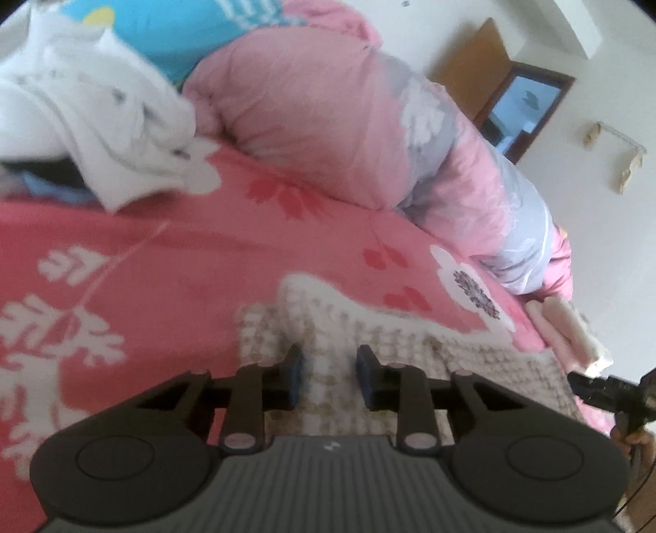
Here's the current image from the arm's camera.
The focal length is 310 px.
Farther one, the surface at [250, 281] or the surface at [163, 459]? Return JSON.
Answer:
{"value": "surface at [250, 281]"}
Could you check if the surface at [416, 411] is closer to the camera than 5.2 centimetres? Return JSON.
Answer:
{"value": false}
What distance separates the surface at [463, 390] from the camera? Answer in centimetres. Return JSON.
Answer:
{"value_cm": 7.9}
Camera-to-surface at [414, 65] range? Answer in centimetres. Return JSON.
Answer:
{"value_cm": 206.1}
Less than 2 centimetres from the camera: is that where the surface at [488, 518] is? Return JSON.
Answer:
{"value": false}
